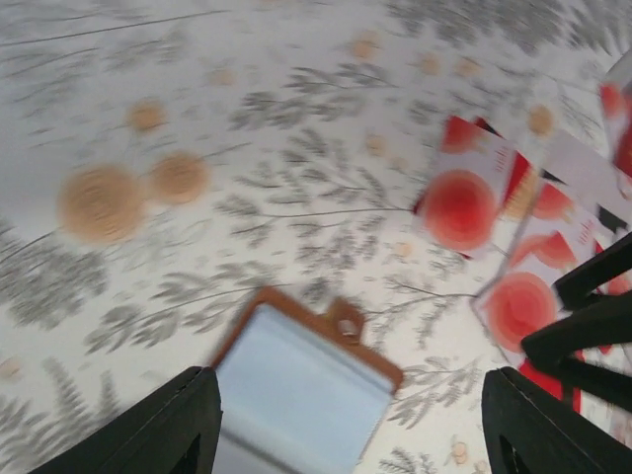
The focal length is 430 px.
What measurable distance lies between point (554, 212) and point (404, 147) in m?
0.12

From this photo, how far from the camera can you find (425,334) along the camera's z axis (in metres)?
0.27

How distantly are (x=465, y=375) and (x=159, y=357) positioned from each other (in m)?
0.19

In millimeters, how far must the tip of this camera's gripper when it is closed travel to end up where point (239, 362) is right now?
160

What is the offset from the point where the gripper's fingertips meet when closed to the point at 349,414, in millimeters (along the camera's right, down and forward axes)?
(11, 70, 156)

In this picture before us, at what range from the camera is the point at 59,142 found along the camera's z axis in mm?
232

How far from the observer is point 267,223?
0.25m

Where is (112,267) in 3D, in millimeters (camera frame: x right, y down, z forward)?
(-108, 16, 234)

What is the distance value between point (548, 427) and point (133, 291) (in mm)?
218

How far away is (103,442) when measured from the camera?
0.211ft

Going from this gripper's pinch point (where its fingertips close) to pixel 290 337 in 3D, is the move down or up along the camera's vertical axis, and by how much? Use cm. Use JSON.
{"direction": "down", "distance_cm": 2.4}

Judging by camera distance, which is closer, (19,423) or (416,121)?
(19,423)

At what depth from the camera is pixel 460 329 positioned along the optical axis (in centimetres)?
27.2

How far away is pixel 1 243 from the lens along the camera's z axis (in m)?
0.22

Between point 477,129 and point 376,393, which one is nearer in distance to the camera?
point 376,393

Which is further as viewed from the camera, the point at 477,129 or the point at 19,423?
the point at 477,129

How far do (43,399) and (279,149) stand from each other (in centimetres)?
18.0

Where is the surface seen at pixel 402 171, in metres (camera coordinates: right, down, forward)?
(0.055, -0.042, 0.270)

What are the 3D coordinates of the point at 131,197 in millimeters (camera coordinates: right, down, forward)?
(-99, -22, 238)

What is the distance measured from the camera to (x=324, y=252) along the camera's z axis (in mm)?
257

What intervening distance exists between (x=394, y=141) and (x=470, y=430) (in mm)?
192

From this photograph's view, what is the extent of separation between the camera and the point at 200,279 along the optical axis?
24.2cm

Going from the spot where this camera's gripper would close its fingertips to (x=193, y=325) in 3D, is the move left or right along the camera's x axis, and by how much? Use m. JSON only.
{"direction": "left", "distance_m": 0.076}

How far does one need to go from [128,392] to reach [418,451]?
0.566 feet

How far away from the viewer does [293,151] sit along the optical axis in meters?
0.26
